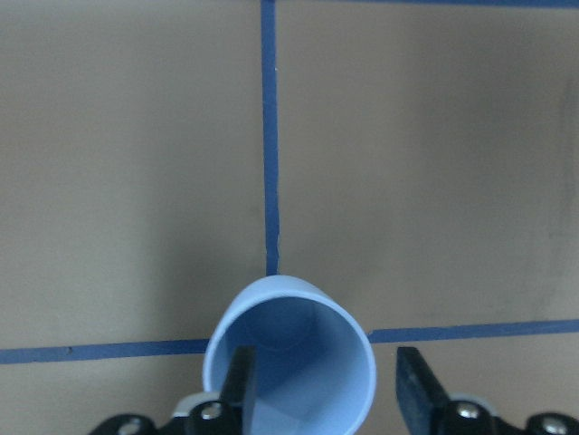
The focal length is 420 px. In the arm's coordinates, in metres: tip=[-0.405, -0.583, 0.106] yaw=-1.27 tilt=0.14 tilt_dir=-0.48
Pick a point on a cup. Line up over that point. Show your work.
Cup: pixel (317, 385)
Going straight down, the gripper lands at: (294, 299)
Offset right in the image ≈ 0.007 m
Offset up in the image ≈ -0.039 m
Image right, in the arm's axes = (cos(yaw), sin(yaw)) = (cos(-1.27), sin(-1.27)) = (0.296, -0.955)
Image up, in the arm's axes = (-sin(yaw), cos(yaw)) = (0.955, 0.296)
Move = offset right * image right + offset up * image up = 0.007 * (0.296, -0.955) + (-0.039) * (0.955, 0.296) = (-0.035, -0.018) m
Target = tip + move = (-0.405, -0.583) + (-0.035, -0.018) = (-0.440, -0.601) m
Distance to move = sqrt((-0.035)^2 + (-0.018)^2) = 0.039 m
Lined up before moving (within 0.02 m)? 0.039 >= 0.02, so no
